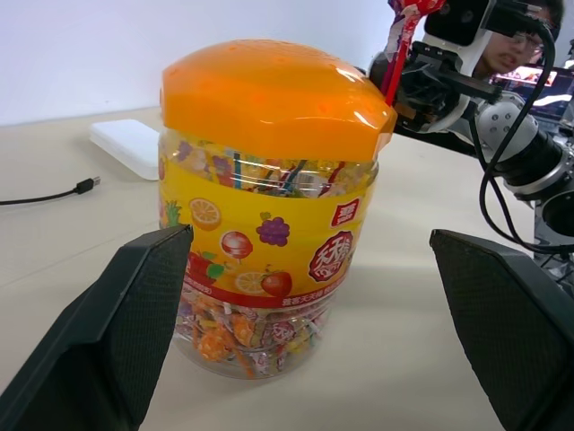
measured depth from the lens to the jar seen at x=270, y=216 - 17.8 centimeters.
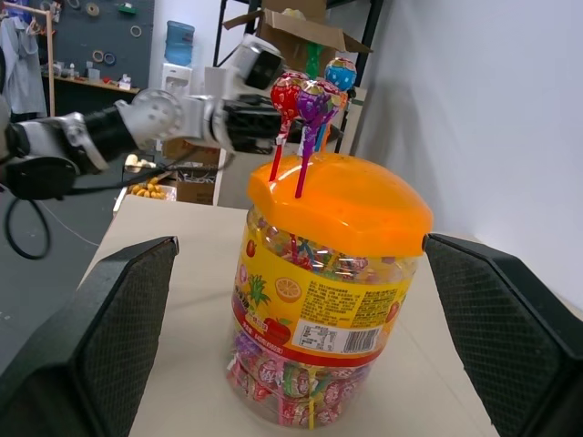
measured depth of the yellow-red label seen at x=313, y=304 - 24.2 centimeters.
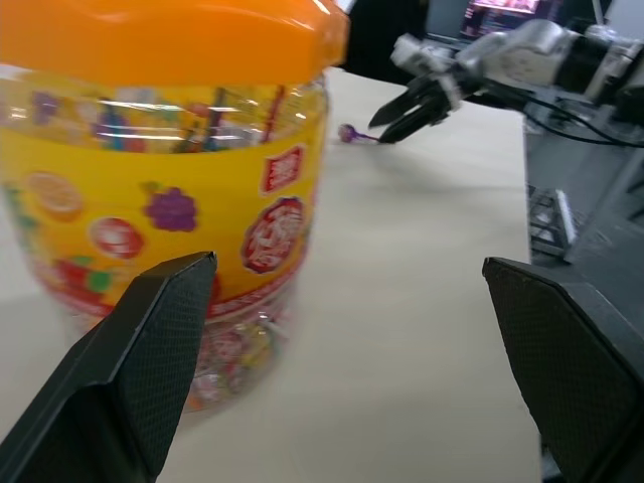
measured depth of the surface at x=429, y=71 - 46.7 centimeters.
